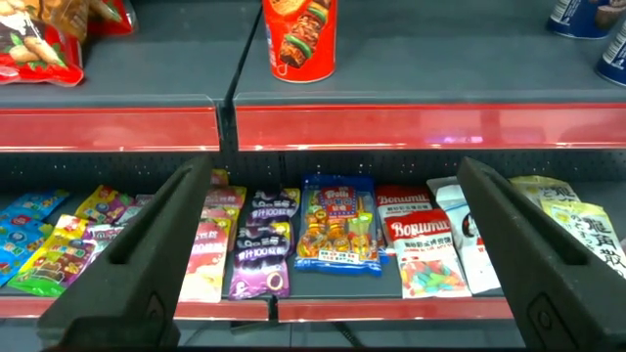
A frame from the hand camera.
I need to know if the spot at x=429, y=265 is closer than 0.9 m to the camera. yes
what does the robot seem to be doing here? it seems to be reaching towards a shelf to pick up or restock a snack packet.
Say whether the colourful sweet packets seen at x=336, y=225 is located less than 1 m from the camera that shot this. yes
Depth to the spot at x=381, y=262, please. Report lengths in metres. 0.609 m
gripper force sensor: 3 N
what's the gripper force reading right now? 3 newtons
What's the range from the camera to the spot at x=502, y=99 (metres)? 0.312 m
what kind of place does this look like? store shelves
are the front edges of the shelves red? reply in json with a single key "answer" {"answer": "yes"}
